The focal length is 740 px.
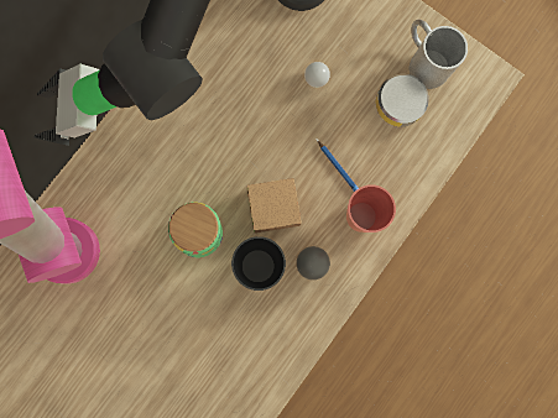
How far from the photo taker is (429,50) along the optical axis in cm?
127.4

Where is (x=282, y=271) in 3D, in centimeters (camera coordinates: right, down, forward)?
(0.6, 9.6, 113.6)

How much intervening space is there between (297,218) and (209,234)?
15.8cm

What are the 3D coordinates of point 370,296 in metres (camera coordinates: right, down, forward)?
(0.261, 0.249, 2.110)

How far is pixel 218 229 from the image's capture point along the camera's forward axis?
1.13 m

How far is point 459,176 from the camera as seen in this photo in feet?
7.11

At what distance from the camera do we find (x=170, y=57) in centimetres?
82.1

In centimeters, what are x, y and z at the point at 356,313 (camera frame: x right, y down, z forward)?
(22.1, 29.7, 210.2)

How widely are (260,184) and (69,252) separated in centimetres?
32.0

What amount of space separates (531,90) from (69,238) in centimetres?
160.2

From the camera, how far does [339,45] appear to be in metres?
1.27

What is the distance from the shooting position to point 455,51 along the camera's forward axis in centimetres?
121.9

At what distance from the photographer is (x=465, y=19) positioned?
87.74 inches

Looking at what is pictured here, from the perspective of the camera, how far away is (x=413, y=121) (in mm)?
1235

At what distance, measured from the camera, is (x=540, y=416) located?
208.6 centimetres

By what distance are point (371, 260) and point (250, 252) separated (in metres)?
0.20
